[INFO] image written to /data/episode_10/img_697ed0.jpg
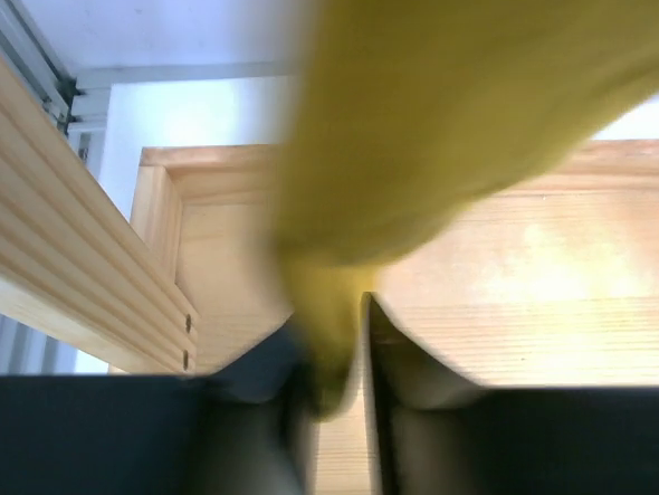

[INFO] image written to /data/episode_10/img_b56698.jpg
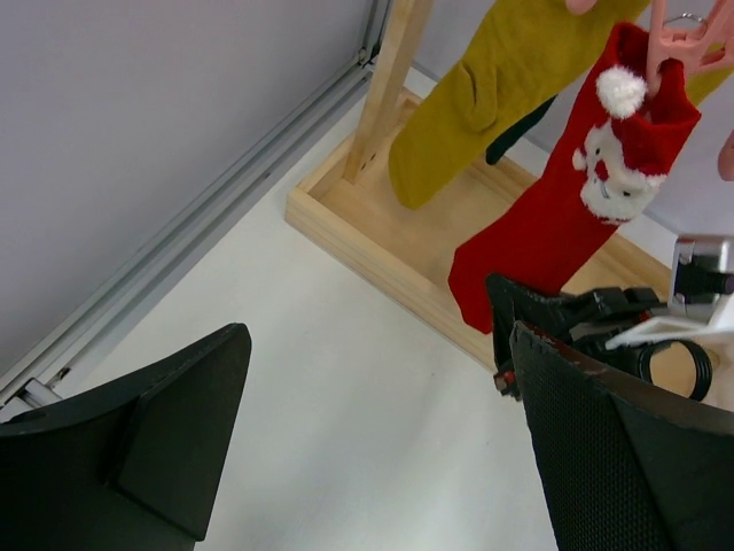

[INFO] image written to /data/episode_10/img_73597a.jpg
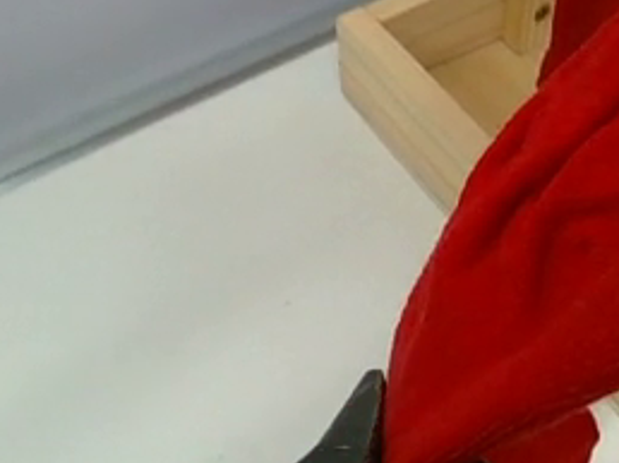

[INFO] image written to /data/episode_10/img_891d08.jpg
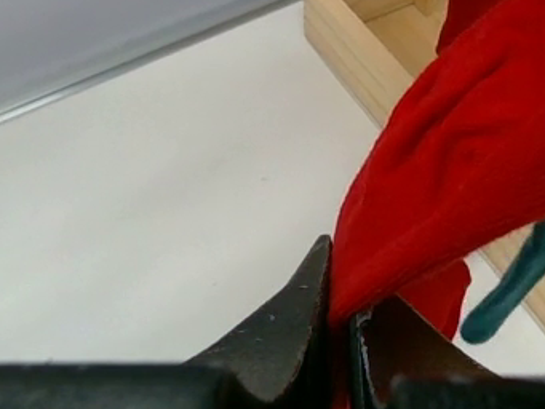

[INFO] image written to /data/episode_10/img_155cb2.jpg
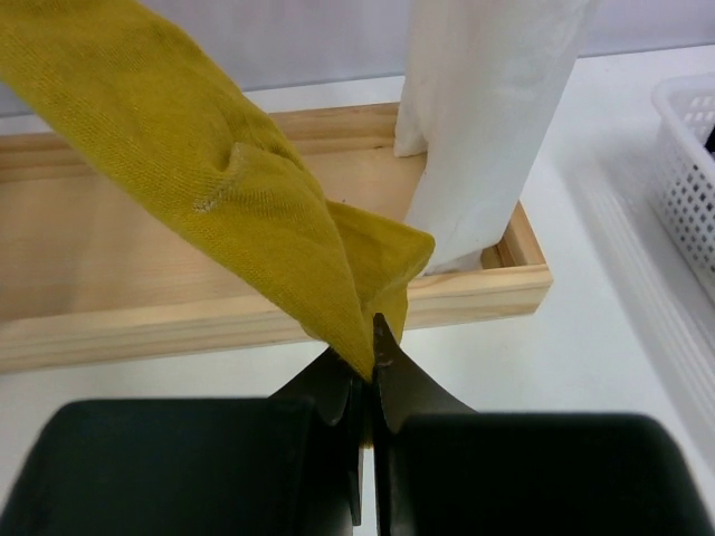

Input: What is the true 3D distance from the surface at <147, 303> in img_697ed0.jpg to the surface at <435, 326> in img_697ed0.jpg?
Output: It's about 17.7 cm.
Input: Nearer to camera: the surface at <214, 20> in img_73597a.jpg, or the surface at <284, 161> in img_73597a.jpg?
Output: The surface at <284, 161> in img_73597a.jpg sits closer.
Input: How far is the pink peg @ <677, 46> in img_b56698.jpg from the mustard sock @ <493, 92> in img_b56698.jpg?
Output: Roughly 15.0 cm.
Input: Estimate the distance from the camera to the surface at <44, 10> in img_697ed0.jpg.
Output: 33.6 cm from the camera.
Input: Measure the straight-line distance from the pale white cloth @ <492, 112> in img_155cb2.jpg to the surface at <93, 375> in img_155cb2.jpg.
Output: Roughly 34.0 cm.
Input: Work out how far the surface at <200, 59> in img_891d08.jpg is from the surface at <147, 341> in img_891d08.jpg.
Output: It's about 21.6 cm.
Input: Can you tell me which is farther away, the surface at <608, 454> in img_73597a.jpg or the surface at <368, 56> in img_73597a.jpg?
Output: The surface at <368, 56> in img_73597a.jpg is further away.
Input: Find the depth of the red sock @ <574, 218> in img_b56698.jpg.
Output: 25.7 cm.
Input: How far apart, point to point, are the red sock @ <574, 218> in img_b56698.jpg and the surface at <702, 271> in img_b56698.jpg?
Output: Around 7.0 cm.
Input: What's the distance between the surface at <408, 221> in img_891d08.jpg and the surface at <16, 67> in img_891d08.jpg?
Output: Just about 47.1 cm.
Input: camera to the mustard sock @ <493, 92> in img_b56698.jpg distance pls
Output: Its depth is about 32.0 cm.
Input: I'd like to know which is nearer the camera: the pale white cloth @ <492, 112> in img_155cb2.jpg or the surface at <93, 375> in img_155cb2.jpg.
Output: The pale white cloth @ <492, 112> in img_155cb2.jpg sits closer.
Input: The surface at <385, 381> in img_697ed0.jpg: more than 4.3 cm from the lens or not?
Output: Yep.
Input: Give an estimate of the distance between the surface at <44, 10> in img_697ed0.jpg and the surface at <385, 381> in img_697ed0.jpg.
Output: 40.2 cm or so.
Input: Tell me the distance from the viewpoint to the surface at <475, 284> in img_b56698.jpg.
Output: The depth is 35.8 cm.
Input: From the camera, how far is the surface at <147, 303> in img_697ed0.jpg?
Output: Looks like 18.0 cm.
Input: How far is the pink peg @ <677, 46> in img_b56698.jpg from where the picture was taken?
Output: It's about 18.0 cm away.
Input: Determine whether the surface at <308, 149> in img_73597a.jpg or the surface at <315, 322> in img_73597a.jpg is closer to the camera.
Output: That would be the surface at <315, 322> in img_73597a.jpg.
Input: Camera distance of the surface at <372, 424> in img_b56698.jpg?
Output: I'd estimate 43.3 cm.
